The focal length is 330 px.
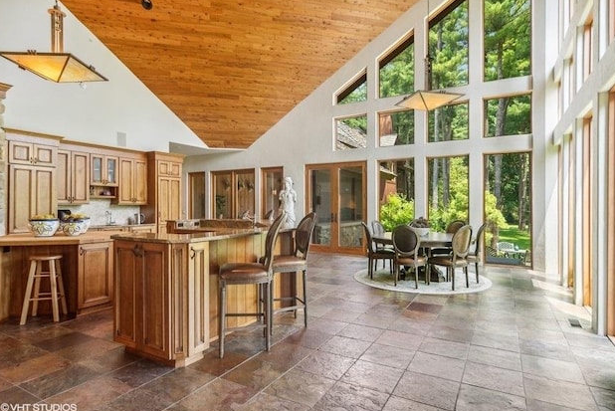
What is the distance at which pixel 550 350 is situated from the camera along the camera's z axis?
2883 mm

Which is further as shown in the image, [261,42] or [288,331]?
[261,42]

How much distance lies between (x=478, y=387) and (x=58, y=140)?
265 inches

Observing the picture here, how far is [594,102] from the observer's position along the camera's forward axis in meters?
3.41

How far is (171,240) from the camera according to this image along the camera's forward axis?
2546 mm

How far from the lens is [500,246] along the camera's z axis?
690 centimetres

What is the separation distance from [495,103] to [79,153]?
27.0 feet

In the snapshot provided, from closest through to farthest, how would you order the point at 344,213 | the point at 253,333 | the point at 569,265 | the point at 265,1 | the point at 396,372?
the point at 396,372 < the point at 253,333 < the point at 569,265 < the point at 265,1 < the point at 344,213

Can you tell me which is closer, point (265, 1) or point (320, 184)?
point (265, 1)

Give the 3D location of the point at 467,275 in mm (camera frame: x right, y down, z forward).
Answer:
(2517, 1100, 5224)

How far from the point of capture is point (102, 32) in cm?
644

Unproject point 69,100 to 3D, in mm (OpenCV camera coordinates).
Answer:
(-4289, -1896, 6031)

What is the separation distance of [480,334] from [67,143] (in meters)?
6.89

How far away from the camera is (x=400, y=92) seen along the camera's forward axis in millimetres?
7996

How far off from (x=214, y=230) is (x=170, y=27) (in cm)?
475

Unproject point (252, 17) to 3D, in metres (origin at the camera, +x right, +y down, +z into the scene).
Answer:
(-1.07, -3.63, 6.46)

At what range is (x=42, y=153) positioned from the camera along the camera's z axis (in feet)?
17.6

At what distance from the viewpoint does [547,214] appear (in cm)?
639

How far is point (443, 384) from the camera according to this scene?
7.63 ft

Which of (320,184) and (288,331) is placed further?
(320,184)

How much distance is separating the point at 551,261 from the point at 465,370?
523cm

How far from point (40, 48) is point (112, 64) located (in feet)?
4.29

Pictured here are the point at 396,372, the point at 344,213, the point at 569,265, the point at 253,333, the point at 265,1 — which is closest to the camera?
the point at 396,372
